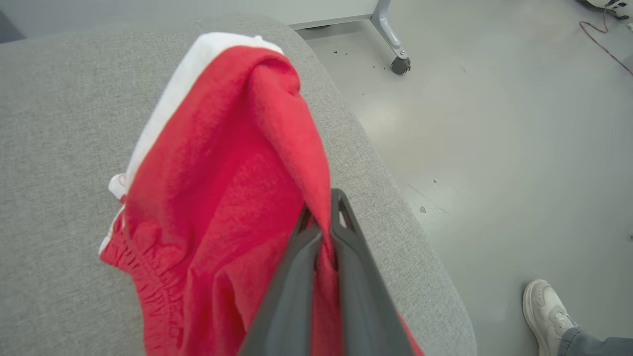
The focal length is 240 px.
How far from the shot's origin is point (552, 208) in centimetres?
74.6

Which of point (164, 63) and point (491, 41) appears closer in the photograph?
point (164, 63)

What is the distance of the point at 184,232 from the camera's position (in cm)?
14.5

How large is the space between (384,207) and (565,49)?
1.671m

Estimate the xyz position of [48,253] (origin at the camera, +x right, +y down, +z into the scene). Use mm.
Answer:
(-175, 50, 150)

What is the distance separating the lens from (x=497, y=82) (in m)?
0.996

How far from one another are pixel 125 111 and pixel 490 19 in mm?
1625

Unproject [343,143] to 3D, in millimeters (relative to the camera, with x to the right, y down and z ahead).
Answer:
(29, -33, 245)

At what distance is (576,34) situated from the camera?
48.56 inches

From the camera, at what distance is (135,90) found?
21.8 centimetres

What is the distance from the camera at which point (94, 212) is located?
16.8 cm

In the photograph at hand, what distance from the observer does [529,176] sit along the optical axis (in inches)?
31.31

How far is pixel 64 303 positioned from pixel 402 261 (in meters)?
0.237

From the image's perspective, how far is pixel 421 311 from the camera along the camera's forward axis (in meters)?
0.187

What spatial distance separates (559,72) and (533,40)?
0.215 metres

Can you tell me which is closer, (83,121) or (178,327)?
(178,327)

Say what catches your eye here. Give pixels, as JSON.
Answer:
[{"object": "red garment", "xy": [217, 178]}]

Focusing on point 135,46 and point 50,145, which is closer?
point 50,145
